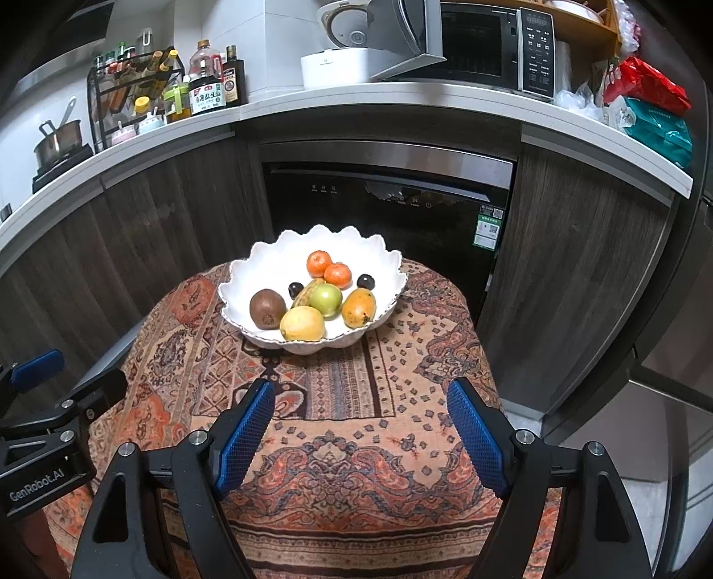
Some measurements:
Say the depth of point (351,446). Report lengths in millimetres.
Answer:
Roughly 272 mm.
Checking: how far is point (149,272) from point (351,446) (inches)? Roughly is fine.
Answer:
Estimated: 22 in.
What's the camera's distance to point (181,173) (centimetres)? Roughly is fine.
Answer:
That's 48 cm.
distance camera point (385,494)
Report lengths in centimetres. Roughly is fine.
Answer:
It's roughly 23 cm from the lens.
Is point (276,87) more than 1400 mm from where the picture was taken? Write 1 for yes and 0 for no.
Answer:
0
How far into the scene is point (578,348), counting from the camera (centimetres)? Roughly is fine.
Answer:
Approximately 48 cm.
